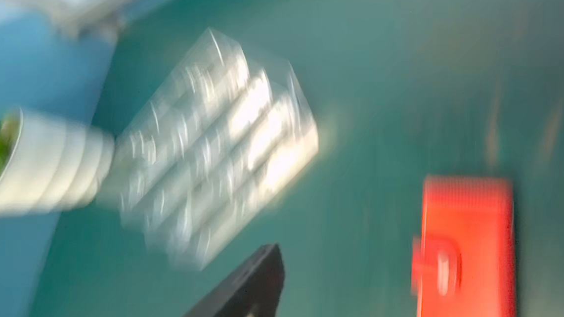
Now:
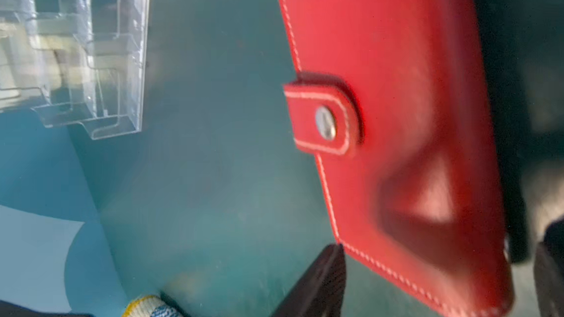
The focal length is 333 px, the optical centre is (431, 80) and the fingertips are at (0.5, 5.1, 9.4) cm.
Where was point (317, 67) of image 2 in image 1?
[441, 233]
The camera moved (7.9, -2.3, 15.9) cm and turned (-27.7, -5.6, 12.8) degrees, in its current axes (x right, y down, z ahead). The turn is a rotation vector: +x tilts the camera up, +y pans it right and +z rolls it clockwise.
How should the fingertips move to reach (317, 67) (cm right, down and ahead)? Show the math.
In image 1: (441, 233)
Lens distortion: small
With the camera's turn undone = (441, 233) rotated by (27.7, 5.6, -12.8) degrees = (486, 55)
Shift in x = 486 − 317 = 169 px
Pixels from centre = 486 − 431 = 55 px
Depth = (focal length × move right − pixels from centre × move ahead) ÷ shift = (333 × 7.9 − 55 × 15.9) ÷ 169 = (2630.7 − 874.5) ÷ 169 = 1756.2 ÷ 169 = 10.4 cm
Right of the camera = (x − centre x) × depth ÷ focal length = (317 − 431) × 10.4 ÷ 333 = -3.6 cm
Down from the camera = (y − centre y) × depth ÷ focal length = (67 − 80) × 10.4 ÷ 333 = -0.4 cm
Offset = (right, down, depth) − fingertips = (-3.6, -0.4, 10.4) − (0.5, 5.1, 9.4) = (-4.1, -5.5, 1.0) cm
If I closed now, would that point be between the fingertips? no
